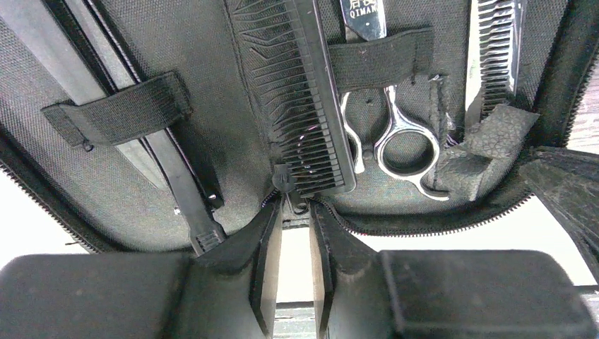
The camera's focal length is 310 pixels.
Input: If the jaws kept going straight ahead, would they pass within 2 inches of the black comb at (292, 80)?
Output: nope
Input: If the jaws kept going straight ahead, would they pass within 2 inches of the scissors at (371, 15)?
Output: nope
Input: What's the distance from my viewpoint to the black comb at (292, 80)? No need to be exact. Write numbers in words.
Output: four inches
